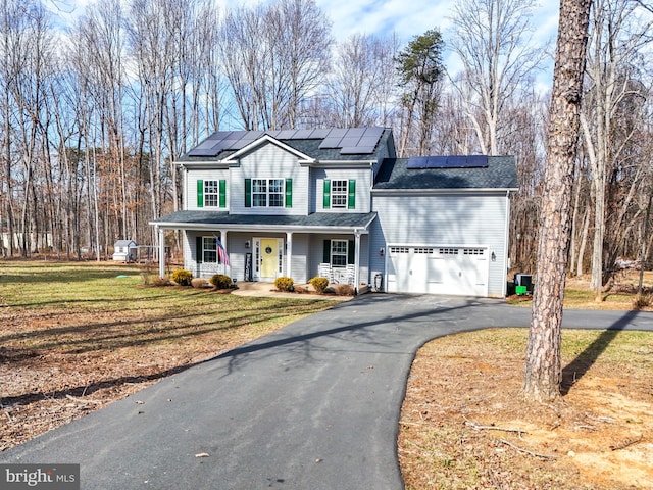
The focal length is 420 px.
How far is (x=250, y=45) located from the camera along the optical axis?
31281 millimetres

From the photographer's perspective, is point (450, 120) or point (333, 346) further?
point (450, 120)

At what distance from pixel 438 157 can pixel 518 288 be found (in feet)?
22.4

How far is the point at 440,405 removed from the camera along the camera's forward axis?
552 cm

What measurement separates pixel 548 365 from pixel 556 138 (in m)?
2.93

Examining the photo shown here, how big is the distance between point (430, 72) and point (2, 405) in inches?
1213

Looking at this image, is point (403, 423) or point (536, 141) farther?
point (536, 141)

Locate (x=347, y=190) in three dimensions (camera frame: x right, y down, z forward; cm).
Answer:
(92, -240, 1842)

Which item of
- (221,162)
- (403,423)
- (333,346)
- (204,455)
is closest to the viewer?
(204,455)

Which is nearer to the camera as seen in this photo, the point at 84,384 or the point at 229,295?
the point at 84,384

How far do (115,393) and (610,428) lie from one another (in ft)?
20.7

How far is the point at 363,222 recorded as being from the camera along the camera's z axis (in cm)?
1680

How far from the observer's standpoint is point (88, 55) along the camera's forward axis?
109 feet

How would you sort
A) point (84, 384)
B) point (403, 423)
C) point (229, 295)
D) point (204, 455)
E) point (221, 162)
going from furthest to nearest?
point (221, 162)
point (229, 295)
point (84, 384)
point (403, 423)
point (204, 455)

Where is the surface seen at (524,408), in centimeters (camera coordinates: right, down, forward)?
(252, 208, 532)

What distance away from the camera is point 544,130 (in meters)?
31.7

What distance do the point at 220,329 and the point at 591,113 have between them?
2209 centimetres

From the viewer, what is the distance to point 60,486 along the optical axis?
11.9 feet

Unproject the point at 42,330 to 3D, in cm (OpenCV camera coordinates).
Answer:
(-646, 194, 954)

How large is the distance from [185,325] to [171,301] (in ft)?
13.0

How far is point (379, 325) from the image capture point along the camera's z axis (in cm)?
1065

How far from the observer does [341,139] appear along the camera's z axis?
19812 millimetres

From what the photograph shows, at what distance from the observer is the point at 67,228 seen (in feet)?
113
